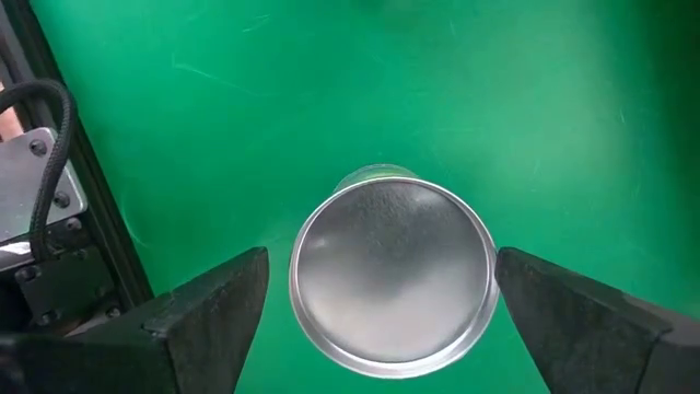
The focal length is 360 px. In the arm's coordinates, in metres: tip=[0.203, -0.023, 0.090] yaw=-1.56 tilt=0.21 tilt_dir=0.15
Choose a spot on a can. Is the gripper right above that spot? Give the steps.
Can: at (395, 288)
Where the gripper would land: (383, 251)
Error right in the picture ≈ 0.004 m
Error up in the picture ≈ -0.013 m
Picture right, in the arm's axes = (cos(yaw), sin(yaw)) = (cos(-1.56), sin(-1.56)) = (0.011, -1.000)
Picture up, in the arm's axes = (-sin(yaw), cos(yaw)) = (1.000, 0.011)
Move = error right × picture right + error up × picture up = 0.004 × (0.011, -1.000) + (-0.013) × (1.000, 0.011) = (-0.013, -0.004) m
Goal = tip + move = (0.203, -0.023) + (-0.013, -0.004) = (0.190, -0.027) m
Length of the move = √((-0.013)² + (-0.004)²) = 0.014 m
Lined up (within 0.02 m)? 0.014 < 0.02, so yes
